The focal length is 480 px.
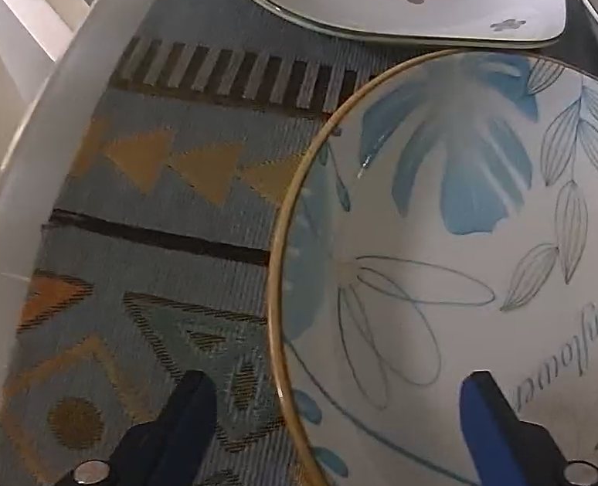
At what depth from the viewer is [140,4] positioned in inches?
7.62

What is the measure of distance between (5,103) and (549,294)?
0.996 ft

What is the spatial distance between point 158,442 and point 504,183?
14.2 cm

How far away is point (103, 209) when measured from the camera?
15.3 centimetres

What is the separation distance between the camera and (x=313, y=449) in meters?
0.101

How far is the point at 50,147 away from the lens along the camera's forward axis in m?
0.161

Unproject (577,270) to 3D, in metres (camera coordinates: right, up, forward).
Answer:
(0.103, -0.010, 0.154)

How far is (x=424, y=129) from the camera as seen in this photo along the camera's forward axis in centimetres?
15.4

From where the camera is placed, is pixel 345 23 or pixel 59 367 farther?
pixel 345 23

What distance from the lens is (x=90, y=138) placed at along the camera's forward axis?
0.164 m

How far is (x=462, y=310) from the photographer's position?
14.5cm

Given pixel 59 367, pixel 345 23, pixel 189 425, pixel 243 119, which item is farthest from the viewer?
pixel 345 23

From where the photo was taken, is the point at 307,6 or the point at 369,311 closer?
the point at 369,311

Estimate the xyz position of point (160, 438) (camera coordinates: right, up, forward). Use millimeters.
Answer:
(-27, -37, 84)

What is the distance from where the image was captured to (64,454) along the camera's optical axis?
0.122 meters

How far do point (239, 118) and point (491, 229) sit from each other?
100 mm

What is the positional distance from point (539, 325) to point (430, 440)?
0.185ft

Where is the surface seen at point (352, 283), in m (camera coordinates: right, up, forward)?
(0.016, -0.012, 0.137)

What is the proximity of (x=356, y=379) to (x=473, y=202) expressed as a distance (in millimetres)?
76

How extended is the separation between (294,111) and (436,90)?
53 millimetres

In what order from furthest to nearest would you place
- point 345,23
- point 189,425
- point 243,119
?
point 345,23, point 243,119, point 189,425

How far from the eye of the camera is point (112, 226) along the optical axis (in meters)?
0.151

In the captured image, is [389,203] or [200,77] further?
[200,77]
